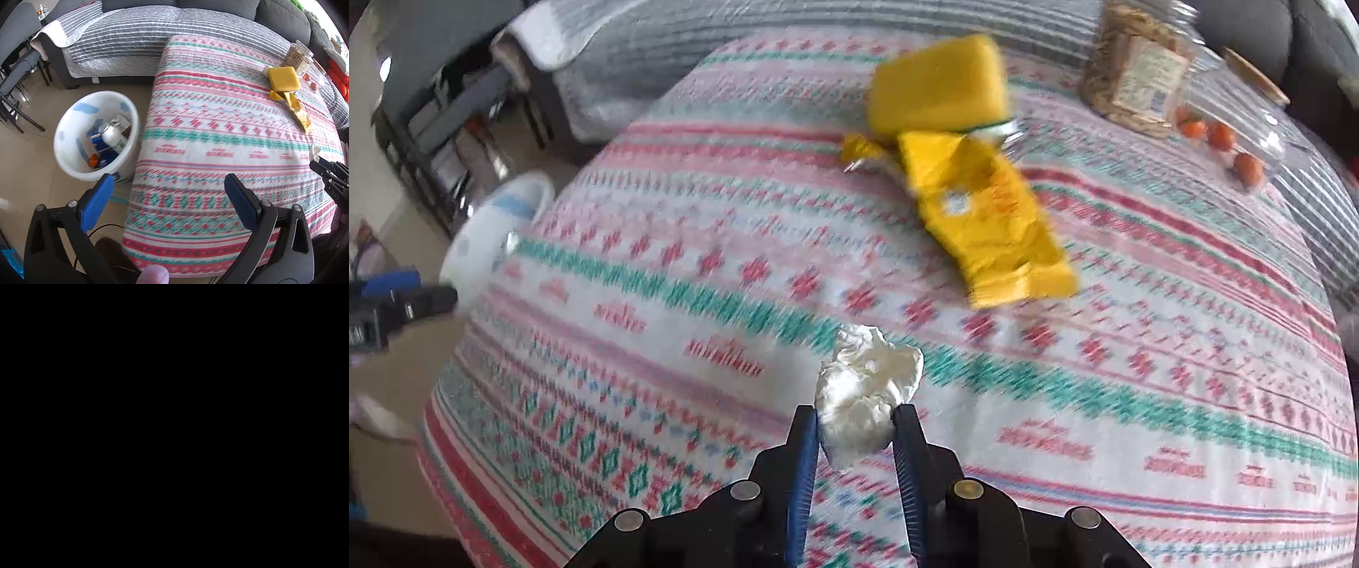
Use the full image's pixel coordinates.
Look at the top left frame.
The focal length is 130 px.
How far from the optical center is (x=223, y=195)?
0.492 feet

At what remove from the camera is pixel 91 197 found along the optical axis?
71mm

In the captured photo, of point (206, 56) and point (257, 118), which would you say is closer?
point (257, 118)

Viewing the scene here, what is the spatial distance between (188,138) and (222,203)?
0.333ft

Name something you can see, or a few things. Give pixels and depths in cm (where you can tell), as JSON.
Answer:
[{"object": "white bottle", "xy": [114, 137], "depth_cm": 24.6}, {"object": "yellow sponge", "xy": [283, 78]}, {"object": "tissue", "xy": [314, 153]}, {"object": "striped cover", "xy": [131, 39], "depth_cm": 40.2}, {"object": "white bin", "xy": [65, 150], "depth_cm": 21.9}, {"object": "yellow wrapper", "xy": [299, 109]}]

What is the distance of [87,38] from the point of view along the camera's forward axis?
1.267 feet

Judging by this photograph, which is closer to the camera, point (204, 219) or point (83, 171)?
point (204, 219)

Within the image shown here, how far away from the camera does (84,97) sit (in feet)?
0.809

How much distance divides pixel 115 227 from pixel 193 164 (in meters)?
0.435

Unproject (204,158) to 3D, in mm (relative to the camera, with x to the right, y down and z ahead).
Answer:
(46, 27, 175)

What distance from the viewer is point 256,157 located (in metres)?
0.174

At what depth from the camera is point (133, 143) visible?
207 mm

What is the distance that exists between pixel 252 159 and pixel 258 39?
0.490 m

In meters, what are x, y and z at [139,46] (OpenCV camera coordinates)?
(-0.117, -0.355, 0.429)

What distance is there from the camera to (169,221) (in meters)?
0.137

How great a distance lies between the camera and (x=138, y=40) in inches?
15.94

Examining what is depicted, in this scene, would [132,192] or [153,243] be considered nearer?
[153,243]

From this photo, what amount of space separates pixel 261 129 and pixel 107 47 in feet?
2.002
